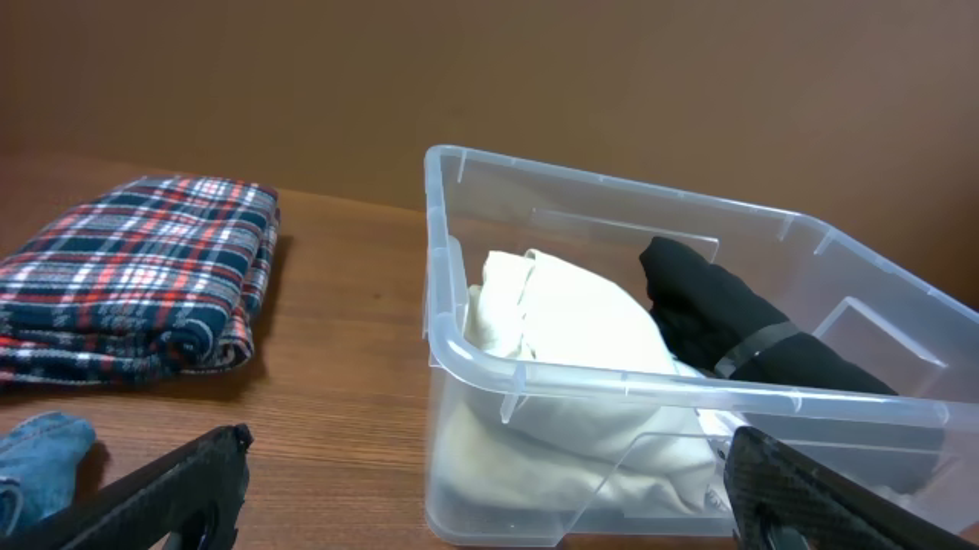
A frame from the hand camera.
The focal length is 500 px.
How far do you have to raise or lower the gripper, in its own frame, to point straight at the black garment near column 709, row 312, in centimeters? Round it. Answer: Down by 11 cm.
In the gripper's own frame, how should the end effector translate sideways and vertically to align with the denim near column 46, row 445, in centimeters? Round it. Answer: Left by 20 cm; down by 9 cm.
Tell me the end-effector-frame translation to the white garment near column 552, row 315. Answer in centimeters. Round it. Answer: Right by 4 cm; down by 8 cm; forward by 19 cm.
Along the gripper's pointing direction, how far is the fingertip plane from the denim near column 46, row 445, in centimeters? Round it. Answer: 9 cm.
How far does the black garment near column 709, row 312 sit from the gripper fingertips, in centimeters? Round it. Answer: 31 cm.
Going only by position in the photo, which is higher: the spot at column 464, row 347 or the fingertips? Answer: The spot at column 464, row 347.
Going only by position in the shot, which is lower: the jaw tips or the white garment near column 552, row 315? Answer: The jaw tips.
